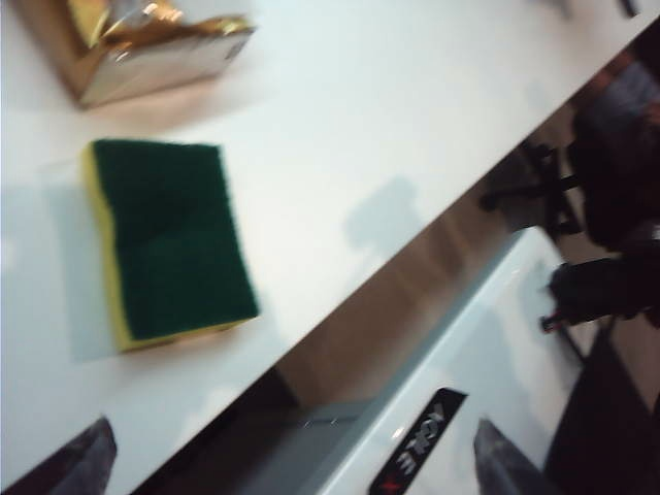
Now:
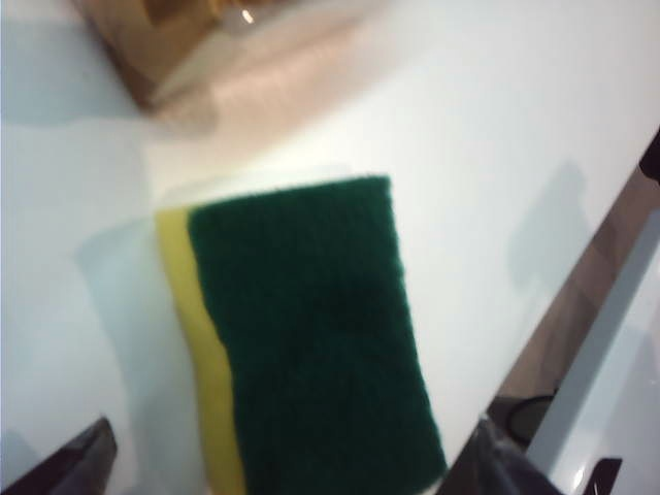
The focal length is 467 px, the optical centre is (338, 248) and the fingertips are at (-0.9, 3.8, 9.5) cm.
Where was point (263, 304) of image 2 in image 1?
[134, 193]
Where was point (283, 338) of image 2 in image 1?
[146, 213]
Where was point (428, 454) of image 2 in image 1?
[244, 301]
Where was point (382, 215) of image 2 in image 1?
[215, 165]
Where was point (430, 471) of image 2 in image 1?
[244, 311]
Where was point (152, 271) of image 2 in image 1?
[77, 185]
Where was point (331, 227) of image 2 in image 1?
[179, 165]
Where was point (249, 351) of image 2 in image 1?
[124, 213]
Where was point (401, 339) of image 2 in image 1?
[228, 235]
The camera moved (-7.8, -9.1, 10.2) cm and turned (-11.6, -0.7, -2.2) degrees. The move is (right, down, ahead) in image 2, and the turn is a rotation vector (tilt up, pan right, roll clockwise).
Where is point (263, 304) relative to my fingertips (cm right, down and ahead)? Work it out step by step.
In image 1: (134, 193)
Lens distortion: small
Corrected for the turn = (134, 193) rotated by (11.6, 0.7, 2.2) degrees = (135, 86)
Parallax in y = 86 - 304 = -218 px
Pixels from centre = 86 - 248 = -162 px
Depth = (focal length * move down - pixels from centre * move ahead) / parallax = (467 * (-9.1) - (-162) * 10.2) / (-218) = (-4249.7 - (-1652.4)) / (-218) = -2597.3 / (-218) = 11.9 cm
Right of the camera = (x - centre x) * depth / focal length = (263 - 338) * 11.9 / 467 = -1.9 cm
Down from the camera = (y - centre y) * depth / focal length = (304 - 248) * 11.9 / 467 = 1.4 cm
Offset = (right, down, depth) - fingertips = (-1.9, 1.4, 11.9) - (-0.9, 3.8, 9.5) = (-1.0, -2.4, 2.4) cm
Would closing now pinch that exact spot? no
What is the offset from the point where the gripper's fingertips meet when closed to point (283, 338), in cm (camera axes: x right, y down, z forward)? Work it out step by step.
In image 1: (146, 213)
Lens distortion: small
Corrected for the turn = (146, 213) rotated by (11.6, 0.7, 2.2) degrees = (149, 108)
Parallax in y = 108 - 338 = -230 px
Pixels from centre = 108 - 248 = -140 px
Depth = (focal length * move down - pixels from centre * move ahead) / parallax = (467 * (-9.1) - (-140) * 10.2) / (-230) = (-4249.7 - (-1428)) / (-230) = -2821.7 / (-230) = 12.3 cm
Right of the camera = (x - centre x) * depth / focal length = (283 - 338) * 12.3 / 467 = -1.4 cm
Down from the camera = (y - centre y) * depth / focal length = (338 - 248) * 12.3 / 467 = 2.4 cm
Offset = (right, down, depth) - fingertips = (-1.4, 2.4, 12.3) - (-0.9, 3.8, 9.5) = (-0.5, -1.4, 2.8) cm
Would closing now pinch that exact spot? no
